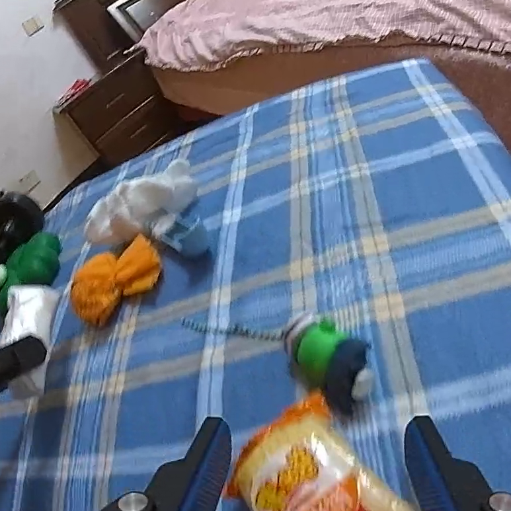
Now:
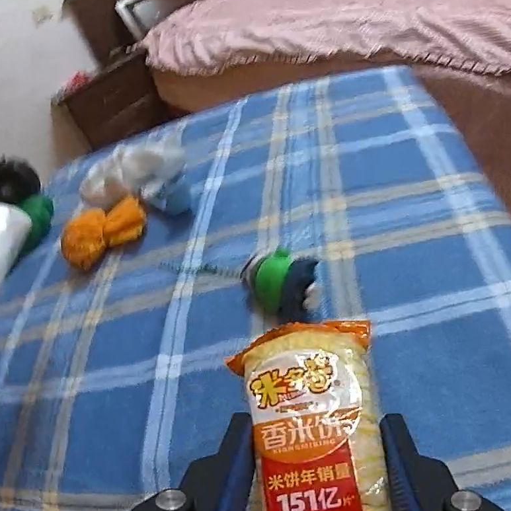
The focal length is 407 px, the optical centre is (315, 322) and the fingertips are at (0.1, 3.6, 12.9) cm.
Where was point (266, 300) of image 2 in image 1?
[309, 372]
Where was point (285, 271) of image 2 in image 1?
[332, 351]
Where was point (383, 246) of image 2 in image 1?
[437, 300]
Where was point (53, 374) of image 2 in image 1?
[82, 449]
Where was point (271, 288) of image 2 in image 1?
[316, 365]
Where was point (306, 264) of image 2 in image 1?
[355, 351]
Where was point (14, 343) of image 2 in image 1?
[35, 408]
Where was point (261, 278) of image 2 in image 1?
[303, 353]
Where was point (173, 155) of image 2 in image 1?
[182, 183]
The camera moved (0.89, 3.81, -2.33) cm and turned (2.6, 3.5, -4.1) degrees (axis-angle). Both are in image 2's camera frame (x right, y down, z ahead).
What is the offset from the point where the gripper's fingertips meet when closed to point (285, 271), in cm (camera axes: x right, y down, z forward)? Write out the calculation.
Match in image 1: (332, 351)
Lens distortion: small
Corrected for the turn = (332, 351) rotated by (-2.6, -3.5, 4.1) degrees = (304, 370)
Shift in y = 370 − 271 = 99 px
Pixels from centre = 370 − 322 = 48 px
Depth = (focal length × move down − pixels from centre × move ahead) / shift = (407 × 3.81 − 48 × (-2.33)) / 99 = (1550.67 − (-111.84)) / 99 = 1662.51 / 99 = 16.8 cm
Right of the camera = (x − centre x) × depth / focal length = (285 − 315) × 16.8 / 407 = -1.2 cm
Down from the camera = (y − centre y) × depth / focal length = (271 − 322) × 16.8 / 407 = -2.1 cm
From the fingertips = (right, down, depth) − fingertips = (-1.2, -2.1, 16.8) − (0.1, 3.6, 12.9) = (-1.3, -5.7, 3.9) cm
Would closing now pinch that exact spot? no
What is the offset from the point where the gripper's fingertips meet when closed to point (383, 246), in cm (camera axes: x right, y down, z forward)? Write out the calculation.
Match in image 1: (437, 300)
Lens distortion: small
Corrected for the turn = (437, 300) rotated by (-2.6, -3.5, 4.1) degrees = (411, 326)
Shift in y = 326 − 246 = 80 px
Pixels from centre = 326 − 322 = 4 px
Depth = (focal length × move down − pixels from centre × move ahead) / shift = (407 × 3.81 − 4 × (-2.33)) / 80 = (1550.67 − (-9.32)) / 80 = 1559.99 / 80 = 19.5 cm
Right of the camera ≈ 3.3 cm
Down from the camera ≈ -3.8 cm
From the fingertips = (right, down, depth) − fingertips = (3.3, -3.8, 19.5) − (0.1, 3.6, 12.9) = (3.2, -7.4, 6.6) cm
Would closing now pinch that exact spot? no
